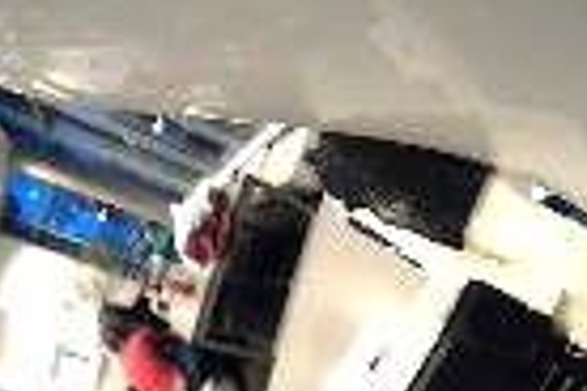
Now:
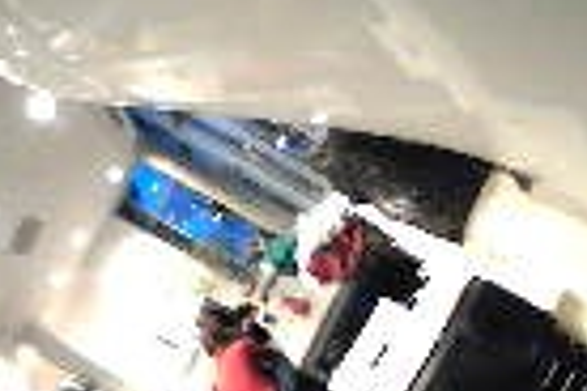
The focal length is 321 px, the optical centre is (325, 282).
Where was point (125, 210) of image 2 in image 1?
[6, 224]
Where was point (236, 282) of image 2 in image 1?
[129, 278]
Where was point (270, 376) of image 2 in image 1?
[172, 360]
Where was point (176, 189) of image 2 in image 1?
[55, 193]
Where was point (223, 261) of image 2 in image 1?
[113, 260]
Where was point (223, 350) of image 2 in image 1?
[125, 345]
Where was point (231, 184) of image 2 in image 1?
[110, 180]
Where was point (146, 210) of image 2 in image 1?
[27, 221]
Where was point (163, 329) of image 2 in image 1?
[68, 342]
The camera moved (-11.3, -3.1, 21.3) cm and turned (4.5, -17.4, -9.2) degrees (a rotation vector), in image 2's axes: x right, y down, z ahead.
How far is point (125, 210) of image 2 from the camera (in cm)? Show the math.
Match in image 1: (6, 224)
Lens distortion: too large to triangulate
Depth by eye ≈ 551.7 cm
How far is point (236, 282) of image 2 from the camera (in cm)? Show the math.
Match in image 1: (129, 278)
Lens distortion: too large to triangulate
Depth by eye ≈ 591.5 cm
